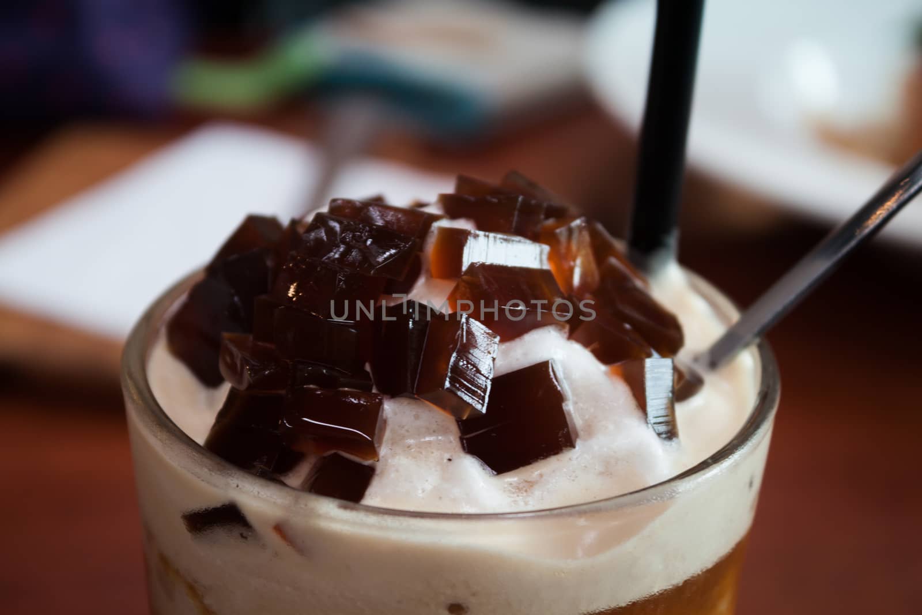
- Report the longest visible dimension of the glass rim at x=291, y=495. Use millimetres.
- About 74 mm.
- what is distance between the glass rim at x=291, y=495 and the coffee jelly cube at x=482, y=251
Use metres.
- It comes to 0.043 m.
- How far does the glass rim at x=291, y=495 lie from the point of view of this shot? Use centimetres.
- Estimated at 15.8 cm.
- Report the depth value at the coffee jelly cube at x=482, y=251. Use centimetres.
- 18.1 cm from the camera.
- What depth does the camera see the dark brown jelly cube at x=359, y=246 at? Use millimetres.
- Depth: 181 mm.
